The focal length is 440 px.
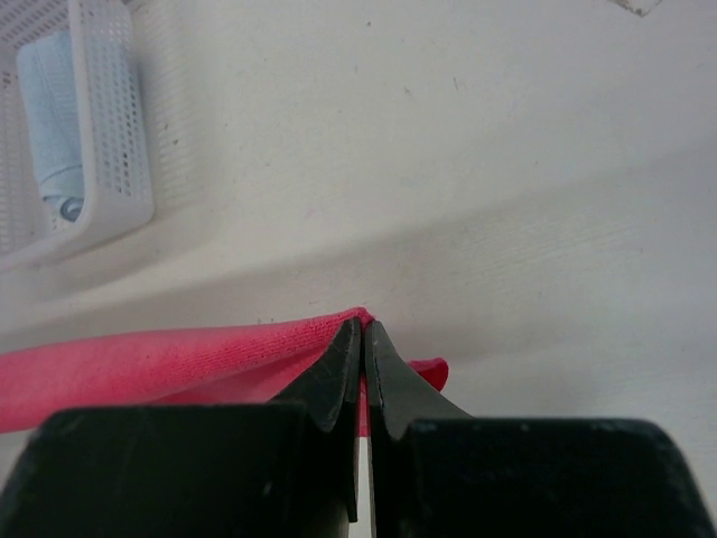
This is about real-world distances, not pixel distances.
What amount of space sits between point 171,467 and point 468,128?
37.0 cm

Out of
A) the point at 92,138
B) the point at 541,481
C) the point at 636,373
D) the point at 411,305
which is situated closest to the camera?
the point at 541,481

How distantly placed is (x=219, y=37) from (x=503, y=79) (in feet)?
1.036

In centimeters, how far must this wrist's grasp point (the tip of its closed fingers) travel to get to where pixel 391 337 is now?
23.1

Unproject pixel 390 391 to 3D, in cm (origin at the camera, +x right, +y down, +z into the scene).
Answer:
(0.4, 2.2, 8.5)

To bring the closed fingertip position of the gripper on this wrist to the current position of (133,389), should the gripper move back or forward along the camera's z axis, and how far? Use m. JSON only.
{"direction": "forward", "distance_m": 0.060}

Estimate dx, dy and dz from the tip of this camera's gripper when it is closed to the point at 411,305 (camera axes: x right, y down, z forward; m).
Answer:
(0.038, 0.007, 0.222)

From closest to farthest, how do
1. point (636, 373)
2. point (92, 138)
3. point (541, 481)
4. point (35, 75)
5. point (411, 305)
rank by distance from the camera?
1. point (541, 481)
2. point (636, 373)
3. point (411, 305)
4. point (92, 138)
5. point (35, 75)

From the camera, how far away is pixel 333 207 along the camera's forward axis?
0.407 meters

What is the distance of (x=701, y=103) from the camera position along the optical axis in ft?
0.981

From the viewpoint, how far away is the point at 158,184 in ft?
1.634

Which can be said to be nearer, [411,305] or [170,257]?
[411,305]

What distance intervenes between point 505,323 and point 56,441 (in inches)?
13.22

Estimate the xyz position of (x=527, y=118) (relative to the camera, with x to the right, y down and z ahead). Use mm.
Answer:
(125, -124, 344)

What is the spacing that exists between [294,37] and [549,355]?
38.0 centimetres

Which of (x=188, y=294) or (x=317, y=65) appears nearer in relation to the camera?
(x=317, y=65)

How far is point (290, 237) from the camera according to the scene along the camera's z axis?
1.387 feet

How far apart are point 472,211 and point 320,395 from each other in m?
0.298

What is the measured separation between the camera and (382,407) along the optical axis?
0.077 meters

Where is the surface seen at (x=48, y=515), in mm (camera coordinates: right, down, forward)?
(-21, 16, 29)

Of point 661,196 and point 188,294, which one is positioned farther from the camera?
point 188,294

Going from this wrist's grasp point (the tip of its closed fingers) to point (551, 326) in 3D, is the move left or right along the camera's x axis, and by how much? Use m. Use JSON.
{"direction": "right", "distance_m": 0.139}

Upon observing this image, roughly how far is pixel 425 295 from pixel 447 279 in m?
0.023

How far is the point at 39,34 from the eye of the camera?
55.5 cm

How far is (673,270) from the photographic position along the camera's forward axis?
30.0 centimetres

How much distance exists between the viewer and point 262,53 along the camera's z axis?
0.451 meters

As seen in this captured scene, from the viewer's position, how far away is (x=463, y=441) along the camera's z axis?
3.2cm
